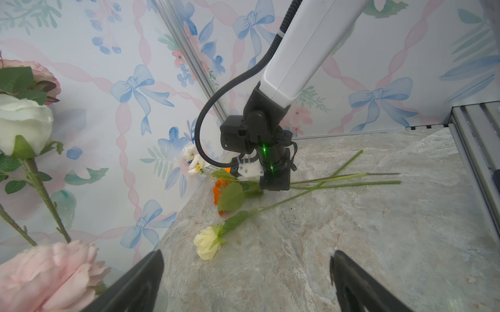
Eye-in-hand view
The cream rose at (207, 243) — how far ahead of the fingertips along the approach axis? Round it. Around 10 inches to go.
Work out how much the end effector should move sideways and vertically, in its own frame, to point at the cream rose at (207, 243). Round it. Move 4 inches to the left and 11 inches down.
